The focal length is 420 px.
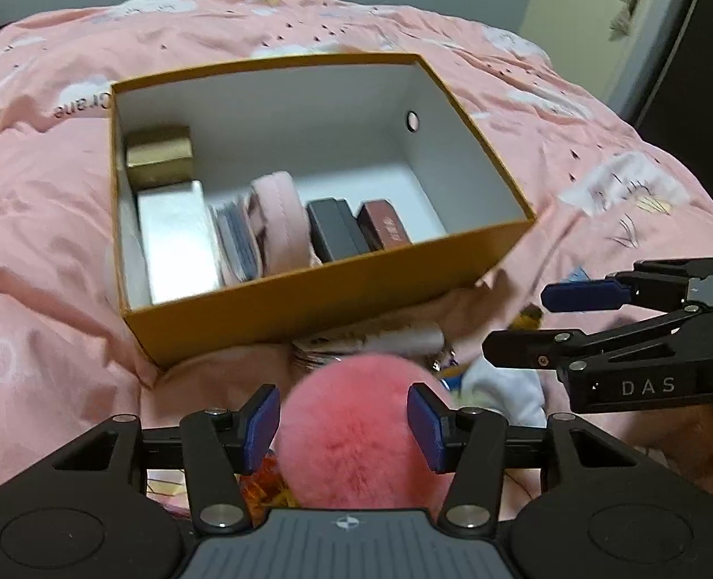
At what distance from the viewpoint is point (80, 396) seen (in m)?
0.202

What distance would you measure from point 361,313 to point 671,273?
8.96 inches

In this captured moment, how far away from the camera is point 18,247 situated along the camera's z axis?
0.685ft

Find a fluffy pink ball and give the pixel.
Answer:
[356, 441]

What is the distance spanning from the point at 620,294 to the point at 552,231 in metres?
0.188

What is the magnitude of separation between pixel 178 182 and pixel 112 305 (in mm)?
137

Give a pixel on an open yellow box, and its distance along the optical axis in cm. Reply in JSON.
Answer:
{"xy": [322, 301], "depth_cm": 28.3}

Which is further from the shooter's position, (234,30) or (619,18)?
(619,18)

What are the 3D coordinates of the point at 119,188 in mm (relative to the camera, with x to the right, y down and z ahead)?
(-164, -71, 253)

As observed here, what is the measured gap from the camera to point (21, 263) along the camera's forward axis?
202mm

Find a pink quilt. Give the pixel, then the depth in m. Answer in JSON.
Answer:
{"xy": [36, 234], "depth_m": 0.229}

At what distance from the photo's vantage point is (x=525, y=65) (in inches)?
34.49

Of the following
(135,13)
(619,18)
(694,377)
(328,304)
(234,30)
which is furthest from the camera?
(619,18)

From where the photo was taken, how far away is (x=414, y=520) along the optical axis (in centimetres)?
6.1

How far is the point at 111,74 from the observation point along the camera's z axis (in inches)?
18.10

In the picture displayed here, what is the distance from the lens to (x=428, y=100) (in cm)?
38.9

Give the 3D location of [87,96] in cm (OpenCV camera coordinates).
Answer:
(-35.6, -26.0, 43.2)

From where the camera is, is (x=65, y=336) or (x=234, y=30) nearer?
(x=65, y=336)

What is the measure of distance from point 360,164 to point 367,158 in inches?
0.49

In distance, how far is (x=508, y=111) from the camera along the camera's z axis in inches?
28.31
